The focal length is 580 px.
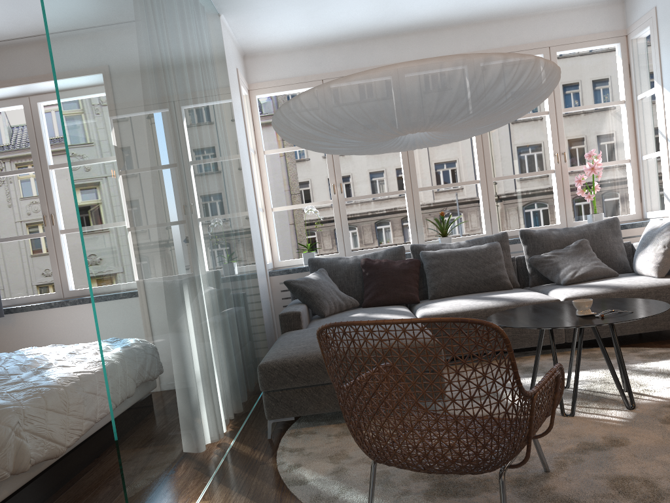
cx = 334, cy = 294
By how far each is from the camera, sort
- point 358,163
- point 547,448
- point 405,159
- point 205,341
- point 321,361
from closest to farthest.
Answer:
point 547,448 → point 205,341 → point 321,361 → point 405,159 → point 358,163

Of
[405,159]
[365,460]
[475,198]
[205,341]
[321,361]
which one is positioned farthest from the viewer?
[475,198]

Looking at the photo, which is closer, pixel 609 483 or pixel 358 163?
pixel 609 483

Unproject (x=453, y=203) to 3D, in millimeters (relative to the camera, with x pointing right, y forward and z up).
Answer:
(11703, 57337, 9078)

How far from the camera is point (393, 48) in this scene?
5261mm

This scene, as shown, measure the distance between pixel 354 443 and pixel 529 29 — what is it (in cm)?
429

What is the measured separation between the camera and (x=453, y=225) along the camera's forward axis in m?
57.5

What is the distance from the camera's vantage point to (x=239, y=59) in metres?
5.08

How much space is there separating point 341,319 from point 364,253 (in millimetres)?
1491

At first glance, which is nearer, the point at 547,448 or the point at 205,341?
the point at 547,448

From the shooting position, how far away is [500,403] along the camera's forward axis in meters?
1.68

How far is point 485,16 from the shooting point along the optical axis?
512cm

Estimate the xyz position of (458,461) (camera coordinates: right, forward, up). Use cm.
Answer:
(37, 175, -50)

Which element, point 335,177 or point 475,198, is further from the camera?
point 475,198

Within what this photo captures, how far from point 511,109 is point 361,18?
8.46ft

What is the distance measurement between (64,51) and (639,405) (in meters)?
2.77

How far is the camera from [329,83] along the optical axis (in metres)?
2.44

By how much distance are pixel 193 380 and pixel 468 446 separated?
128 cm

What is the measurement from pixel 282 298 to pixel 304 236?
5712cm

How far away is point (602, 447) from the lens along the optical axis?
234 centimetres

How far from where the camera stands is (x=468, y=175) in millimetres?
56523

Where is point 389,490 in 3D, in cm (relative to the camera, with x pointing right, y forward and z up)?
(21, 219, -74)

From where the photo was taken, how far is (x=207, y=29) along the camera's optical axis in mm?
3807
